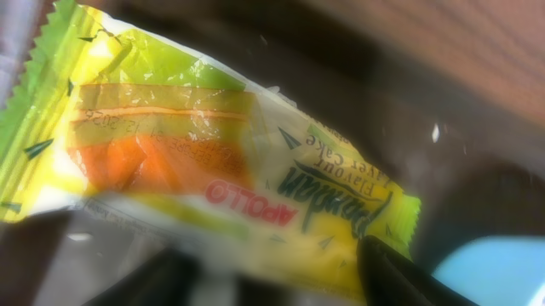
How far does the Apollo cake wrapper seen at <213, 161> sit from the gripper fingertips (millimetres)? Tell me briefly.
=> It measures 42 mm.
